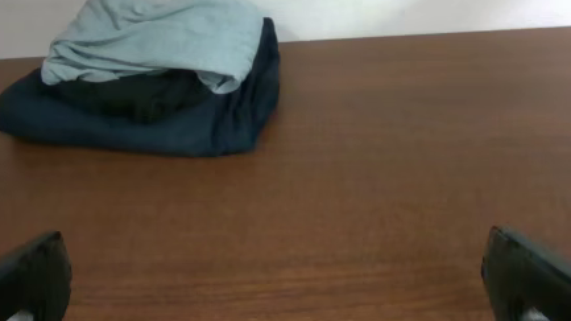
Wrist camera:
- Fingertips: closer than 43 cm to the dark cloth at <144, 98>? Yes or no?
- yes
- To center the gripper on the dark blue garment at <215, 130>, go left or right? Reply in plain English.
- To reach the dark blue garment at <215, 130>, the hand has to go left.
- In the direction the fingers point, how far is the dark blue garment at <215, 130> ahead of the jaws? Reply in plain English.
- The remaining forward travel before the fingers are even with the dark blue garment at <215, 130> is 27.3 cm.
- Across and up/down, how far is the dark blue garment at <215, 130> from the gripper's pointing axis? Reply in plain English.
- The alignment correction needed for the dark blue garment at <215, 130> in the gripper frame is 5.9 cm left and 12.7 cm down.
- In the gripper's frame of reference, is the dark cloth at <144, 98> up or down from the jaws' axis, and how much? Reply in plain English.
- The up/down move of the end effector in its own frame that lines it up with the dark cloth at <144, 98> is 10.5 cm down.
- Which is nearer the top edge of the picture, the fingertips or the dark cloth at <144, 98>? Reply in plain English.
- The dark cloth at <144, 98> is nearer the top of the picture than the fingertips.
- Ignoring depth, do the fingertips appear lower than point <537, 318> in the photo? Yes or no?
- No.
